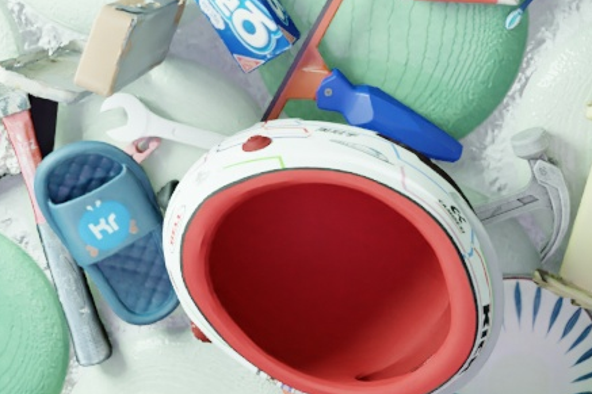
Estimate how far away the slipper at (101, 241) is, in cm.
120.5
